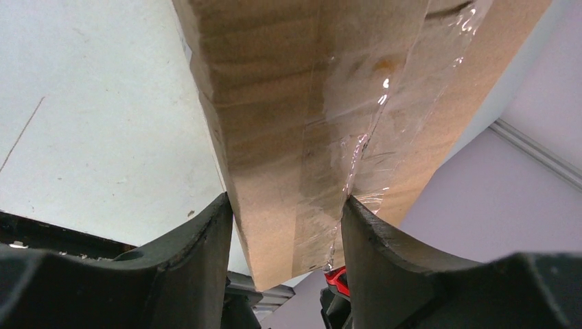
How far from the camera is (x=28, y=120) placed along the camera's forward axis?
0.147 meters

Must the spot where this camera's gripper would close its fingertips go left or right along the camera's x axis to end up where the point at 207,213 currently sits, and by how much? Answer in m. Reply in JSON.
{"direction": "left", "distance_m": 0.030}

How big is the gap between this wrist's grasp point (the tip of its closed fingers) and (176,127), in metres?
0.104

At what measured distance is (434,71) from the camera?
0.303 ft

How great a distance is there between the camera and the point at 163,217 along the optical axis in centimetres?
26.0

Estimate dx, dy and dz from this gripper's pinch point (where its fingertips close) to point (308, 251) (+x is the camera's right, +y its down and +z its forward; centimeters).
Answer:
(1.1, 3.1, 1.5)

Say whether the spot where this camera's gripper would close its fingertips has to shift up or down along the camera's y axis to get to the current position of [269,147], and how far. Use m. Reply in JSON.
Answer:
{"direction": "up", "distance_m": 0.023}

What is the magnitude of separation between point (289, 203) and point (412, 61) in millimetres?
68

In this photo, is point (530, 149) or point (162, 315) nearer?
point (162, 315)

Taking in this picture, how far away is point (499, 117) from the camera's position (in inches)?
31.34

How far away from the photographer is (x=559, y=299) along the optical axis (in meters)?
0.032

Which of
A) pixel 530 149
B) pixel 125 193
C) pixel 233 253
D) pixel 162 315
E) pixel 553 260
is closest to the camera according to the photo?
pixel 553 260

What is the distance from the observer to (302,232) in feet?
0.470

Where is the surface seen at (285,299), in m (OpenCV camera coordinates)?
(-0.021, 0.346, 0.758)

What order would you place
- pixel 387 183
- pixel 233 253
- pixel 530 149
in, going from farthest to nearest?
pixel 530 149
pixel 233 253
pixel 387 183

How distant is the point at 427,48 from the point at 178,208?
0.786 feet

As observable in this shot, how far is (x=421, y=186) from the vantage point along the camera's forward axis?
0.154 m

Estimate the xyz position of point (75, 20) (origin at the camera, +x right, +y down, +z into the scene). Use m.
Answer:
(-0.098, -0.065, 0.131)

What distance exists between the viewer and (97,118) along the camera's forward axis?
166mm

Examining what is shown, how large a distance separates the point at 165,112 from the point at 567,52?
723 millimetres

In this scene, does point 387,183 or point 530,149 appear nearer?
point 387,183

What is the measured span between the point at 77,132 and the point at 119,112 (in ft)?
0.079

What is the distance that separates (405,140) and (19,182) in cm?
20.7

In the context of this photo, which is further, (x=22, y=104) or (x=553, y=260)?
(x=22, y=104)

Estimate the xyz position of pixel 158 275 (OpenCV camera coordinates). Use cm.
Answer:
(-2.8, 2.3, 6.1)

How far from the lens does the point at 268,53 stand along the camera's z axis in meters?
0.069

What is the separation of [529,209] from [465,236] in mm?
167
